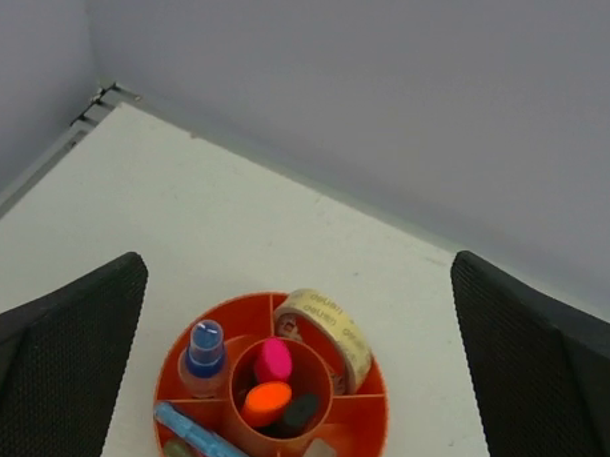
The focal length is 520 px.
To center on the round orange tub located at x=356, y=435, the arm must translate right.
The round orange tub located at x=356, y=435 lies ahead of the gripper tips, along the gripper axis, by 4.7 centimeters.
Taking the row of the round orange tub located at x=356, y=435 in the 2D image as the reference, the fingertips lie above it.
